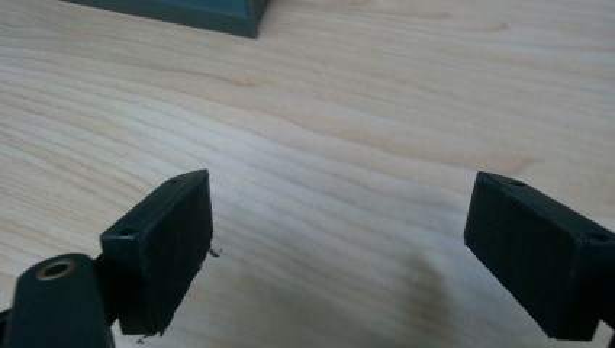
Give the depth of point (325, 235) relative to the camera.
Answer:
Roughly 4.7 inches.
How far does the camera sit from point (379, 296)?
Answer:
I'd estimate 4.3 inches.
please estimate depth for point (382, 99)
Answer:
It's 6.2 inches away.
So how far away from us is point (607, 181) in this picture?
Answer:
Roughly 5.1 inches.
What is the depth value of point (446, 92)?
Answer:
Point (446, 92) sits about 6.2 inches away.
Distance of point (105, 279) from the lens?
Answer:
I'd estimate 2.4 inches.
Find the distance between point (466, 260) and the camera.
Answer:
Looks like 4.5 inches.
How far do you reckon point (105, 279) is from point (379, 296)?
Answer:
The distance is about 3.3 inches.
